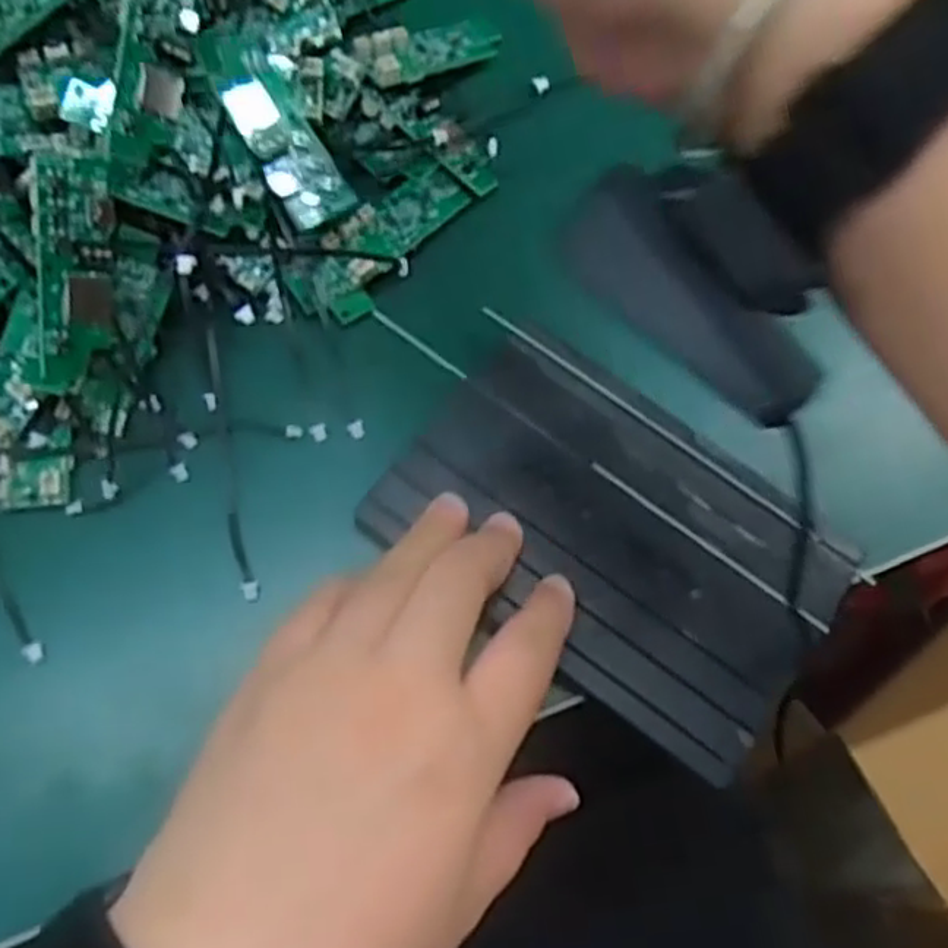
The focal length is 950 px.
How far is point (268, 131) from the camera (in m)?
0.33
